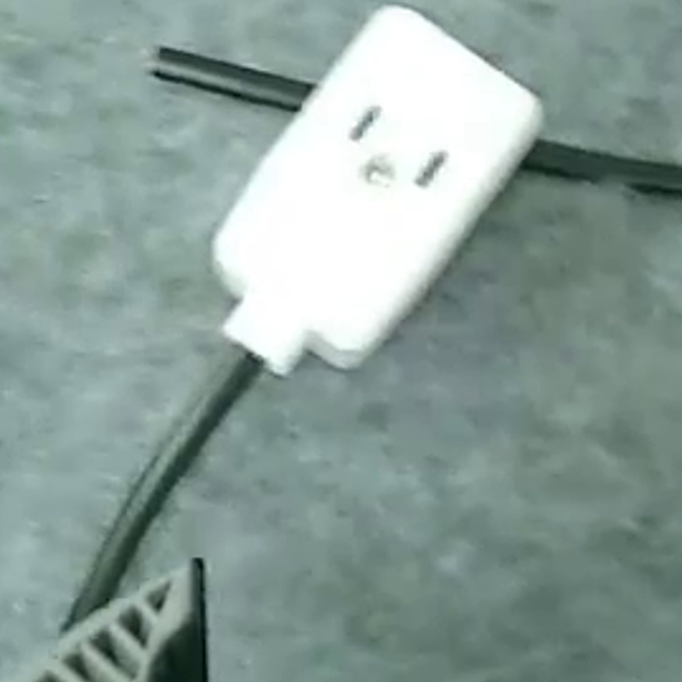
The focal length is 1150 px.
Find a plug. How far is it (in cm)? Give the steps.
Location: (406, 140)
Edge pixels: (250, 350), (472, 54)
Span in the image = √((472 − 250)² + (350 − 54)²) = 370 px
Physical span ≈ 4.4 cm
Distance from the camera = focal length × physical span / span in the image = 1150 × 4.4 / 370 = 13.7 cm
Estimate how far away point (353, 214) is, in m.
0.14
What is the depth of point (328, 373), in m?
0.14
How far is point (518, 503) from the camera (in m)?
0.14
